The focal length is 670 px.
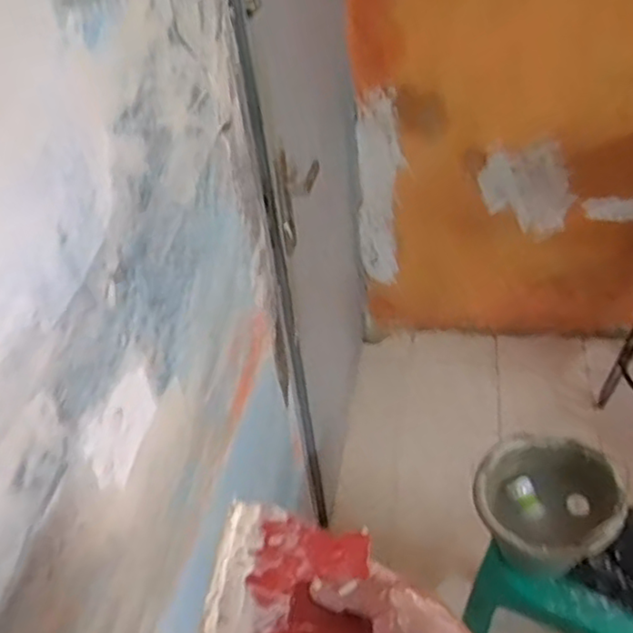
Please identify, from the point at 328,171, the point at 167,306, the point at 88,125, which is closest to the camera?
the point at 88,125

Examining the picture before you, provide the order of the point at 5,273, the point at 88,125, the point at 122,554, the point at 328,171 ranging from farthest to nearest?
the point at 328,171
the point at 122,554
the point at 88,125
the point at 5,273

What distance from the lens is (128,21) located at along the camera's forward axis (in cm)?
68.9

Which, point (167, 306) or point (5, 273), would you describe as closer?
point (5, 273)

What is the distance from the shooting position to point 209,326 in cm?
96.2

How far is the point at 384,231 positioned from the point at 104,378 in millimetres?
1675

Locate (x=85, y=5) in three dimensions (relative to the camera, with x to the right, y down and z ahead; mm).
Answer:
(-208, -282, 613)

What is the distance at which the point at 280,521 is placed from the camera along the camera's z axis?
50.0 cm

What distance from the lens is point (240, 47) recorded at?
3.343 feet

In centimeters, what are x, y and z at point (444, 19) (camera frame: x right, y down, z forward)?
(36.3, -84.4, 185.3)

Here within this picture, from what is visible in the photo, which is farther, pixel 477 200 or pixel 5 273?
pixel 477 200

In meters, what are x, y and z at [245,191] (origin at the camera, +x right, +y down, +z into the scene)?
(-0.115, -0.203, 1.086)

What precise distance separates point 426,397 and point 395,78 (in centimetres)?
103.2

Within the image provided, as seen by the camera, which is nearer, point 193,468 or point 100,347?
point 100,347

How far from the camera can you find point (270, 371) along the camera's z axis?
1.30m

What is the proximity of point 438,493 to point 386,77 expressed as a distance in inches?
49.23

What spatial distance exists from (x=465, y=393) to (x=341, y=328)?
478 millimetres

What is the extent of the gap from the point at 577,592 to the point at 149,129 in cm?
103.6

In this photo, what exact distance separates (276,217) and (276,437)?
1.428ft

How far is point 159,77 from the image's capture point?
76.9cm

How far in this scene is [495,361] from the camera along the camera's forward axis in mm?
2337

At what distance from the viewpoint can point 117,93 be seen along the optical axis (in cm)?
67.6

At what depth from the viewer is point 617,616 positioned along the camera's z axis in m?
1.13
